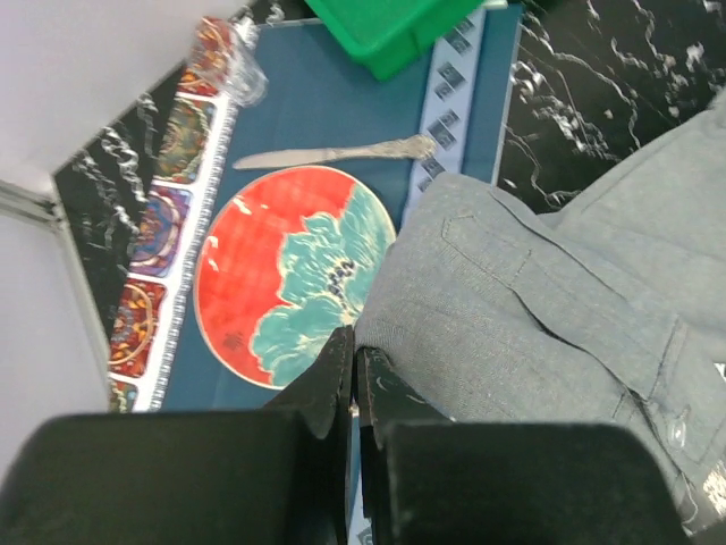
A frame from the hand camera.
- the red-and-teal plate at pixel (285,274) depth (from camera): 44.2 cm
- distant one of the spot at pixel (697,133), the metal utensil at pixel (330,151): the metal utensil at pixel (330,151)
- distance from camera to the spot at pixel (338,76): 48.8 cm
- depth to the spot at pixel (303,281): 43.4 cm
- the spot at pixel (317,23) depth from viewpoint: 51.6 cm
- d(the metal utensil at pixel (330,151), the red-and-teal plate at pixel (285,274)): 13.8 cm
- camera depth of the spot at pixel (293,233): 44.9 cm
